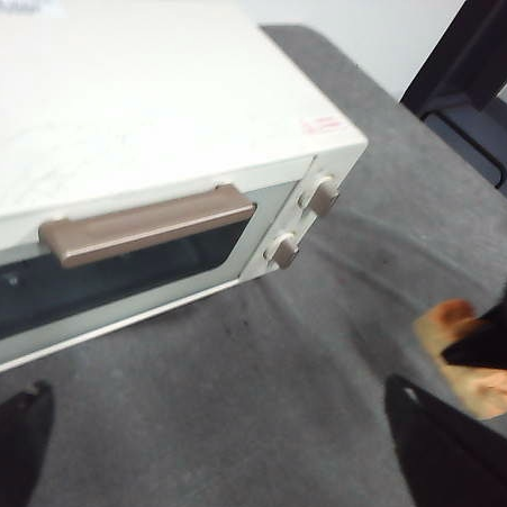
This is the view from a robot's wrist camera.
Could you work out the distance between the bar handle at x=147, y=223 and the grey table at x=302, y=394? [inches] Return JSON. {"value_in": 10.9}
